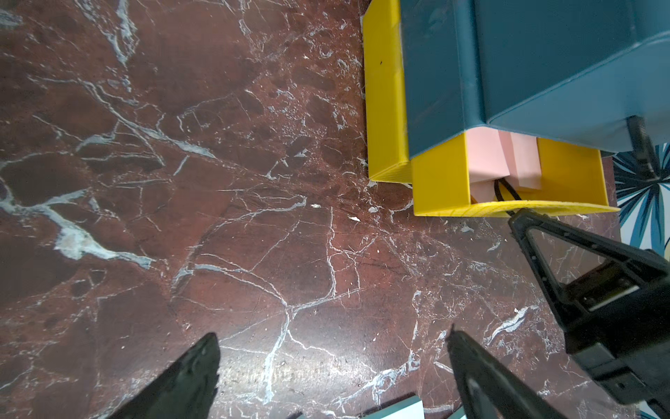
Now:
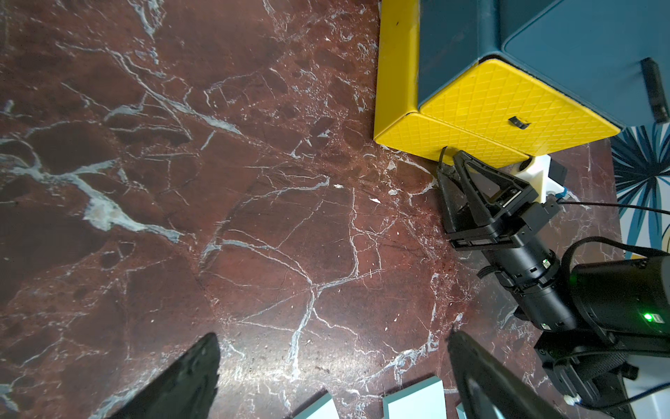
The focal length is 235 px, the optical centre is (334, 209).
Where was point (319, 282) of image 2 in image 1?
[295, 303]
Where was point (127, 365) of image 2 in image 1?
[97, 391]
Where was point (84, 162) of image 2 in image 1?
[55, 192]
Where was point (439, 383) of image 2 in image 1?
[419, 403]
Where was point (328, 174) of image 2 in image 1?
[305, 194]
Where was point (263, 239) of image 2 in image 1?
[236, 262]
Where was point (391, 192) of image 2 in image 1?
[371, 209]
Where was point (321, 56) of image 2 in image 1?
[299, 74]
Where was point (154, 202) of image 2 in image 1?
[125, 230]
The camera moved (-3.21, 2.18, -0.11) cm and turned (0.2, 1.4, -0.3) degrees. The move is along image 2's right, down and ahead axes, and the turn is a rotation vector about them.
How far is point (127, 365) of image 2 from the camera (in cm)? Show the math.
In image 1: (97, 391)
Lens distortion: small, but non-square pixels can throw off triangulation
Depth by eye ~ 17.7 cm
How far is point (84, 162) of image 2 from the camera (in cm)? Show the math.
In image 1: (55, 192)
Lens distortion: small
Without the rotation = (55, 192) rotated by (-0.2, -1.4, 0.3) degrees = (41, 191)
Parallax in x = 41 - 84 = -43 px
Pixels from centre = 41 - 334 = -293 px
Depth = (focal length * move right - pixels from centre * move ahead) / parallax = (235 * (-3.21) - (-293) * (-0.11)) / (-43) = (-754.35 - 32.23) / (-43) = -786.58 / (-43) = 18.3 cm
